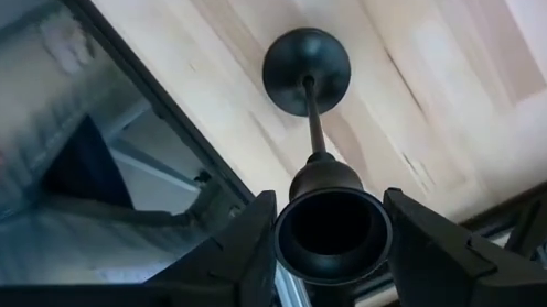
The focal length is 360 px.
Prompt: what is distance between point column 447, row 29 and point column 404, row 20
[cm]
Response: 3.5 cm

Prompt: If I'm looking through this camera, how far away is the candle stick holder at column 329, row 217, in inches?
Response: 4.1 in

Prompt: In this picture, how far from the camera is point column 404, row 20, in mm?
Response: 277 mm

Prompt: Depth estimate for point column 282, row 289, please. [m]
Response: 0.353 m

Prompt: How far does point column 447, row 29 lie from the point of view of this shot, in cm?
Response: 27.4 cm

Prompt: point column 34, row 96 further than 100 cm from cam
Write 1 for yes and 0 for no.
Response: 0

